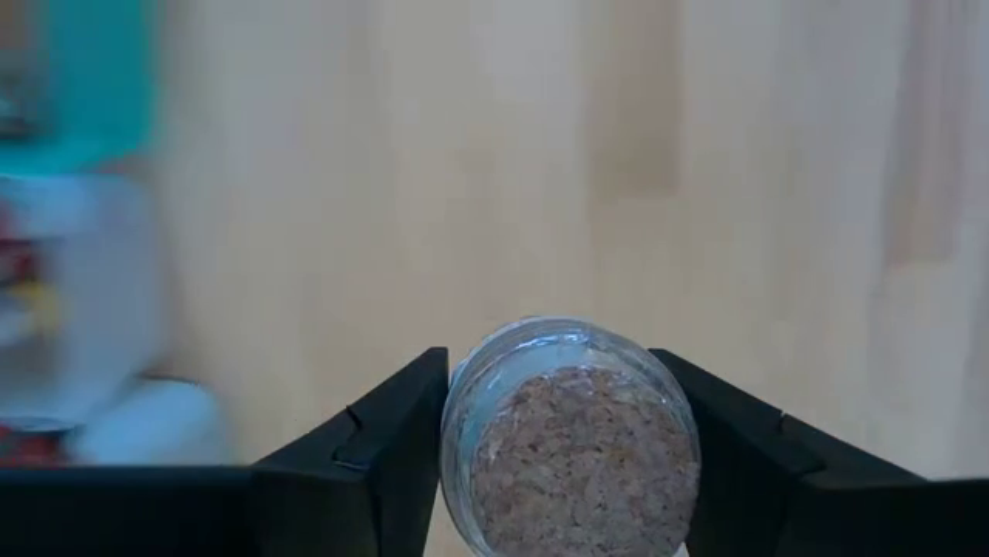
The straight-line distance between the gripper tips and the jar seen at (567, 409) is 4.3 centimetres.
